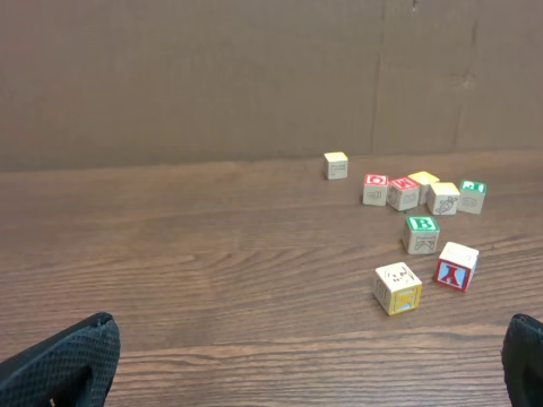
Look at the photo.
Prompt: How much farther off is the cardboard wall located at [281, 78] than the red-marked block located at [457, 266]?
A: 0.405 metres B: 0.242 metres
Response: B

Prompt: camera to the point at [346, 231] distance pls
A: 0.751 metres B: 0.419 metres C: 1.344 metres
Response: B

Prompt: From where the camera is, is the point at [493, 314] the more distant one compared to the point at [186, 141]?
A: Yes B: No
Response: B

